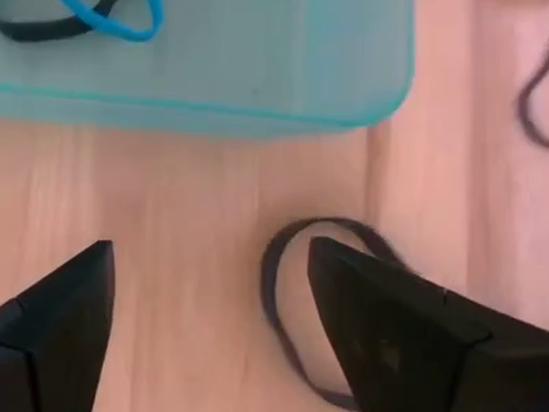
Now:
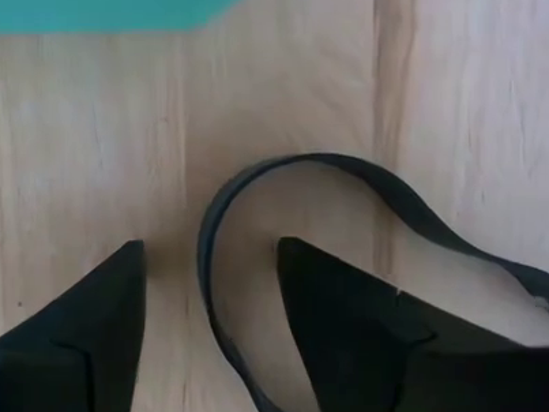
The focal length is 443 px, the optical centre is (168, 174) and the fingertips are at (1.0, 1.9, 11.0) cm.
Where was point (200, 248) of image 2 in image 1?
[263, 273]
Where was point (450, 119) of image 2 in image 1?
[406, 205]
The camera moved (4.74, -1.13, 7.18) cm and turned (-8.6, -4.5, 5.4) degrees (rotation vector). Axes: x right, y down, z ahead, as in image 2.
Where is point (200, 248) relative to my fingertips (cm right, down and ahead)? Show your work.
Same point in image 1: (263, 273)
Lens distortion: small
Without the rotation = (263, 273) rotated by (8.6, 4.5, -5.4) degrees = (304, 195)
Disparity in x = 304 − 200 = 104 px
Pixels from centre = 304 − 168 = 136 px
Depth = (focal length × move right − pixels from centre × move ahead) ÷ disparity = (443 × 4.74 − 136 × 7.18) ÷ 104 = (2099.82 − 976.48) ÷ 104 = 1123.34 ÷ 104 = 10.8 cm
Right of the camera = (x − centre x) × depth ÷ focal length = (200 − 168) × 10.8 ÷ 443 = 0.8 cm
Down from the camera = (y − centre y) × depth ÷ focal length = (248 − 174) × 10.8 ÷ 443 = 1.8 cm
Offset = (right, down, depth) − fingertips = (0.8, 1.8, 10.8) − (1.0, 1.9, 11.0) = (-0.2, -0.1, -0.2) cm
Between the fingers? yes
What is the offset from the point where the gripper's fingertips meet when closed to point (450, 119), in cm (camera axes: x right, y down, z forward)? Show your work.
Same point in image 1: (406, 205)
Lens distortion: small
Without the rotation = (406, 205) rotated by (8.6, 4.5, -5.4) degrees = (453, 113)
Disparity in y = 113 − 119 = -6 px, too small to triangulate
Depth ≈ 11.0 cm
Right of the camera = (x − centre x) × depth ÷ focal length = (450 − 168) × 11.0 ÷ 443 = 7.0 cm
Down from the camera = (y − centre y) × depth ÷ focal length = (119 − 174) × 11.0 ÷ 443 = -1.4 cm
Offset = (right, down, depth) − fingertips = (7.0, -1.4, 11.0) − (1.0, 1.9, 11.0) = (6.0, -3.3, 0.0) cm
Between the fingers? no
